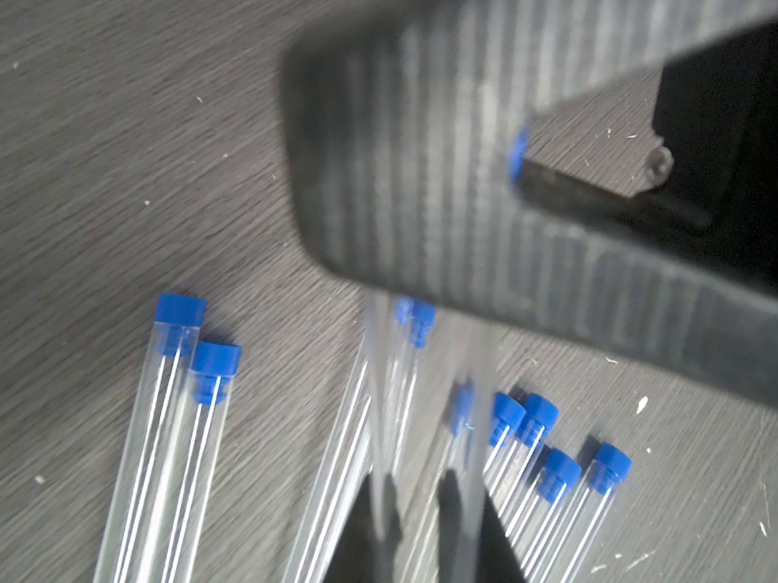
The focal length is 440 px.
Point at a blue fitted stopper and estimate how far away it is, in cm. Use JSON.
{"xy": [563, 472], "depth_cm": 20.7}
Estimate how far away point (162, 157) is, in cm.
17.4
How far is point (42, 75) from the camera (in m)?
0.16
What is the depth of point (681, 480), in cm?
24.9
